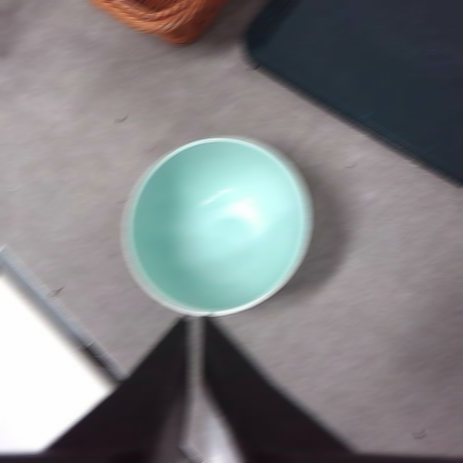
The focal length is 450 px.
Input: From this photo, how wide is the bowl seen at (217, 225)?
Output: 125 mm
